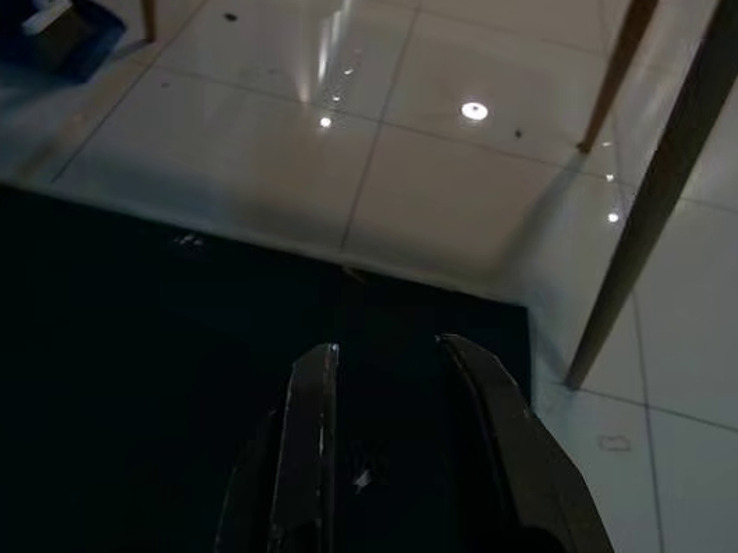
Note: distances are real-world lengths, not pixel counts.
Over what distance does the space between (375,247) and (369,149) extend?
0.273 metres

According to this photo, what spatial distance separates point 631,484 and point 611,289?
0.956ft

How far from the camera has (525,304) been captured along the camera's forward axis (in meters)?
1.005

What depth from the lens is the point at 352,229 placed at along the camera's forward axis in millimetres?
1062

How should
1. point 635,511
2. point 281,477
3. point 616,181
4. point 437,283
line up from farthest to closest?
point 616,181, point 437,283, point 635,511, point 281,477

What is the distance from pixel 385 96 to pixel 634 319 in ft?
2.371

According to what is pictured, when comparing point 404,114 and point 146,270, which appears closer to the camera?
point 146,270

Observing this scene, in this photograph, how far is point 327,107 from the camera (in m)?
1.281

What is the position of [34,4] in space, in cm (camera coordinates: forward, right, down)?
(121.7, -72.8, -58.9)

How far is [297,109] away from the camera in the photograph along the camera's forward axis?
49.71 inches

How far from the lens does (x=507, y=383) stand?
89 millimetres

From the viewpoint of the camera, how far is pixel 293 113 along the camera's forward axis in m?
1.251

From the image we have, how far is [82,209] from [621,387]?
964 mm

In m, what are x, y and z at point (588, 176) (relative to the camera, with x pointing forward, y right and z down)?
(1.251, 0.468, -0.214)

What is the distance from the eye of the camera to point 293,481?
7.1cm

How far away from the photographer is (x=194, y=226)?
101.1cm

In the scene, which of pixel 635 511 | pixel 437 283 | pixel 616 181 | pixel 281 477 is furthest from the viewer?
pixel 616 181

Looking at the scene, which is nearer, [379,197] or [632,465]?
[632,465]

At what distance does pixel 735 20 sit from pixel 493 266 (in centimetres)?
55.4

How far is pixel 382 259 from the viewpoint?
1024mm

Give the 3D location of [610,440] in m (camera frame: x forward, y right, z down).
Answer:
(0.872, 0.360, 0.246)

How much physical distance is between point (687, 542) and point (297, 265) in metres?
0.700

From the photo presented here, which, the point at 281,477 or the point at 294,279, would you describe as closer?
the point at 281,477
